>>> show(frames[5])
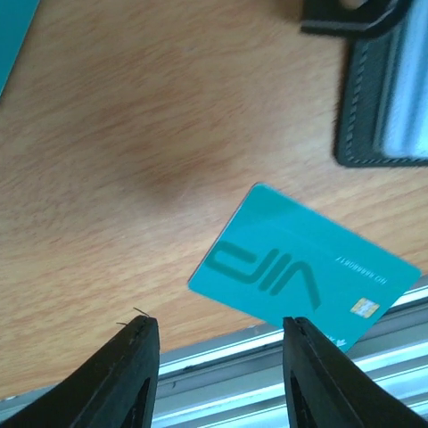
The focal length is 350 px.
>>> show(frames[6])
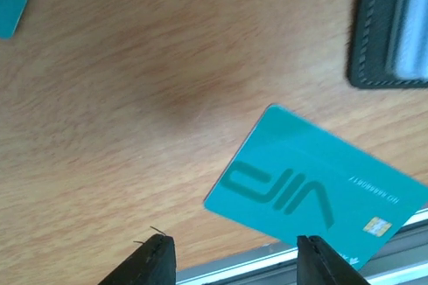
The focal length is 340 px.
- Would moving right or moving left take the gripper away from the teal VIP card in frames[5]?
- Left.
